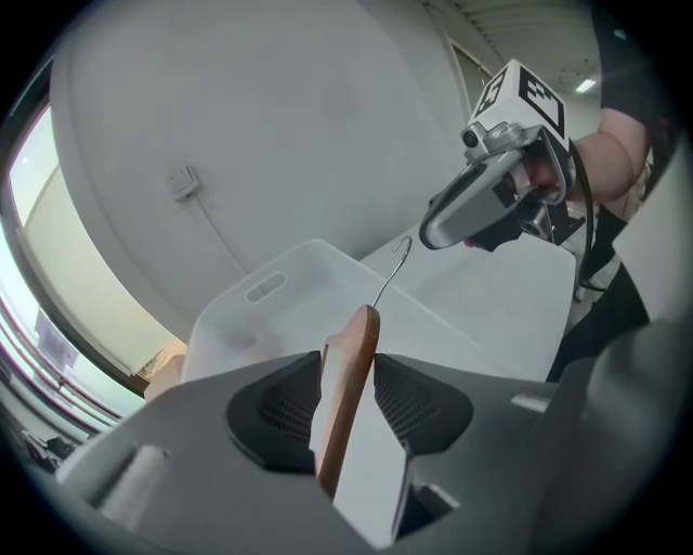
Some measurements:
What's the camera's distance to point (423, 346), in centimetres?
31.3 cm from the camera.
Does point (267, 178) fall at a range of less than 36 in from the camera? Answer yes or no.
yes
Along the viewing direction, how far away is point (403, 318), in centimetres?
38.1 cm from the camera.
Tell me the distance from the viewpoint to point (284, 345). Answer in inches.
14.5 in from the camera.
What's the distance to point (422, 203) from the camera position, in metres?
Approximately 0.901 m.
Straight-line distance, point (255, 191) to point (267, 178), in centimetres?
The distance is about 6.1 cm.
